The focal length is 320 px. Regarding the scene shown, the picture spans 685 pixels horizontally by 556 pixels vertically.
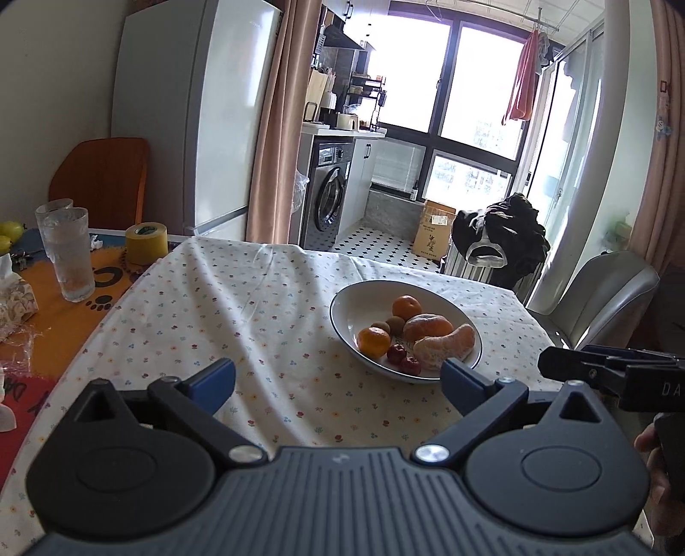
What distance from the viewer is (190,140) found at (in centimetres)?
85.2

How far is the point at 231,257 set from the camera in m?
0.549

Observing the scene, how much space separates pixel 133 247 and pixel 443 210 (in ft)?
7.976

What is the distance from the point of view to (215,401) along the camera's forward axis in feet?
0.374

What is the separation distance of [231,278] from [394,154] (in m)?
2.701

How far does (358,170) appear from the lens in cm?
240.1

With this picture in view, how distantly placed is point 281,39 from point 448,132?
1989 mm

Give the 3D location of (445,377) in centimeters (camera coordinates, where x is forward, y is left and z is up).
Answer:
(12.8, -4.7, -4.0)

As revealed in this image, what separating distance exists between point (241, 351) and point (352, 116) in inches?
79.58

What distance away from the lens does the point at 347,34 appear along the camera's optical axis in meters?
1.580

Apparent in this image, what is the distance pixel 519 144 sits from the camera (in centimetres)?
222.7

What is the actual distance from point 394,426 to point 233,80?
1.099 meters

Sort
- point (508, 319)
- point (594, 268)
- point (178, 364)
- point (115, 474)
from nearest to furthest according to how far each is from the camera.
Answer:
point (115, 474)
point (178, 364)
point (508, 319)
point (594, 268)

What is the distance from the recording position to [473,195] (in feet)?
8.762

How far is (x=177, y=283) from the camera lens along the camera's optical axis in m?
0.440

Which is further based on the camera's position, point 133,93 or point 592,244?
point 592,244

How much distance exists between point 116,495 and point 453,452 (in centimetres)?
6.9

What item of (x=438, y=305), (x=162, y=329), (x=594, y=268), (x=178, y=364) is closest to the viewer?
(x=178, y=364)

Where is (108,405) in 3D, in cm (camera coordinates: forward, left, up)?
(6.7, 6.5, -3.4)

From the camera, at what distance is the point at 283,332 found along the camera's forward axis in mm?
402

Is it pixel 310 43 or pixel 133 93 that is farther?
pixel 310 43

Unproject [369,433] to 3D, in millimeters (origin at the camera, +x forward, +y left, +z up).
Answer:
(291, -31, -147)

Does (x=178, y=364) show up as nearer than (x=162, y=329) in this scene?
Yes
